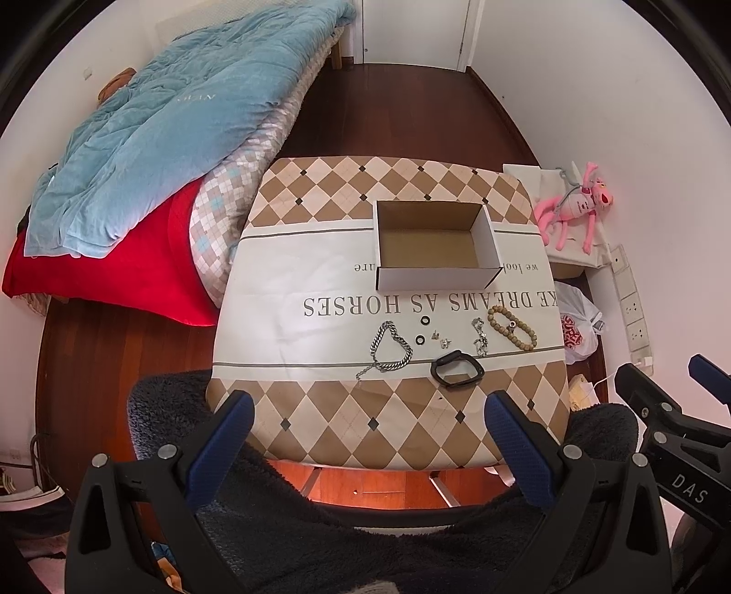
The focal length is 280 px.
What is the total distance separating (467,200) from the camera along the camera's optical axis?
0.493 meters

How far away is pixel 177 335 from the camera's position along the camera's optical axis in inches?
33.66

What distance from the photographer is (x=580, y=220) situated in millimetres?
760

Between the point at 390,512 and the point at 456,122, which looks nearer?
the point at 390,512

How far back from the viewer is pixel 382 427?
0.353 metres

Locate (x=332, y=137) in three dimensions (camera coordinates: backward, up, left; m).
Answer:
(-1.221, 0.877, 0.178)

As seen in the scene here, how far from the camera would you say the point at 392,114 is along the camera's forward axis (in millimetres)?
1312

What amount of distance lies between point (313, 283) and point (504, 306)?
1.007ft

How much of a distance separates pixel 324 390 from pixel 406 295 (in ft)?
0.606

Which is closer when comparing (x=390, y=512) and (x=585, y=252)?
(x=390, y=512)

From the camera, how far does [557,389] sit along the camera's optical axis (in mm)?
365

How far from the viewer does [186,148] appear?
393 millimetres

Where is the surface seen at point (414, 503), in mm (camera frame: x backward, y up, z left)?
(-670, -563, -138)

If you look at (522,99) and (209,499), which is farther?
(522,99)

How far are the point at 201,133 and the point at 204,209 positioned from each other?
0.549 ft

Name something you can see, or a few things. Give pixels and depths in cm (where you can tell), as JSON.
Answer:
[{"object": "dark fuzzy fabric", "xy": [320, 526]}, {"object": "black wristband", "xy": [457, 369], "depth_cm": 38.1}, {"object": "table", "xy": [366, 430], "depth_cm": 35.2}, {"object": "wooden bead bracelet", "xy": [512, 328]}, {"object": "small silver chain", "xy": [479, 337]}, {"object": "blue quilt", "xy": [169, 128], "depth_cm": 36.6}]

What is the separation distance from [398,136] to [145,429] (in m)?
1.490

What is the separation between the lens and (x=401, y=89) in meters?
1.443
